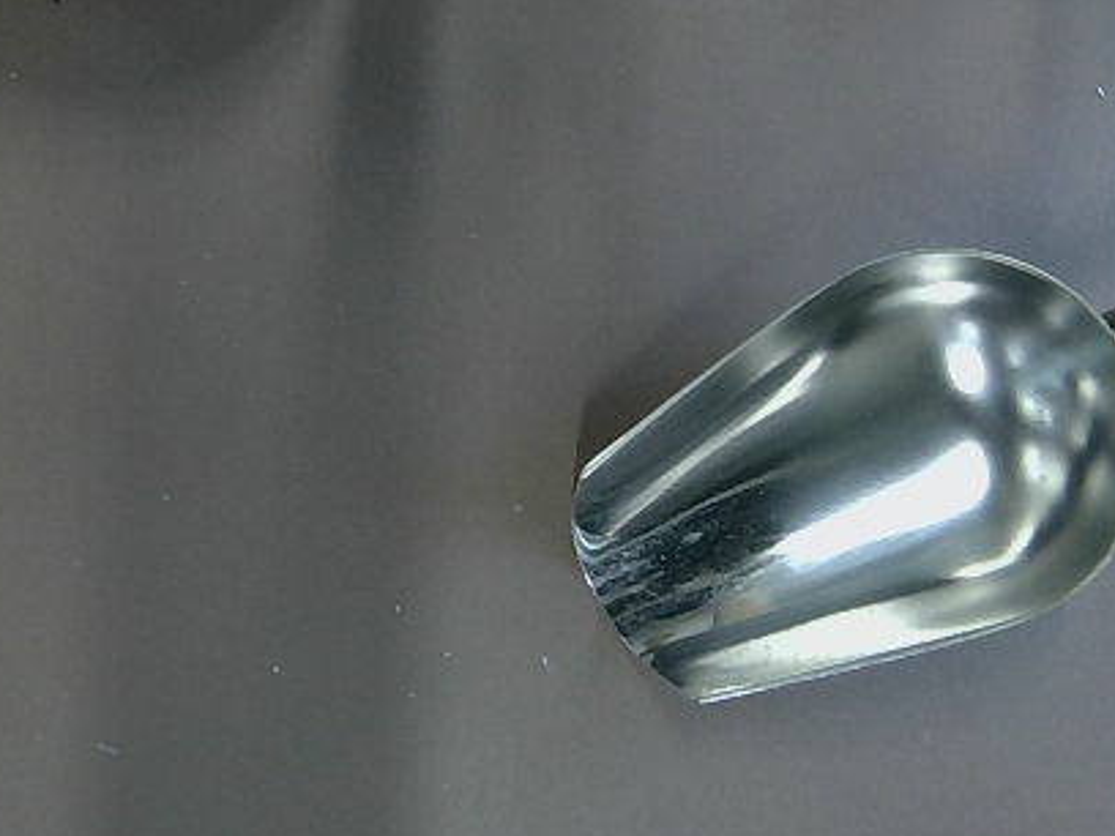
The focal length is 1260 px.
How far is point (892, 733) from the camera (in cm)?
34.9
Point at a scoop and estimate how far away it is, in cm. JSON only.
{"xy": [867, 476], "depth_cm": 33.1}
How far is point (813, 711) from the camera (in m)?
0.349
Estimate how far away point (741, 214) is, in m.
0.358
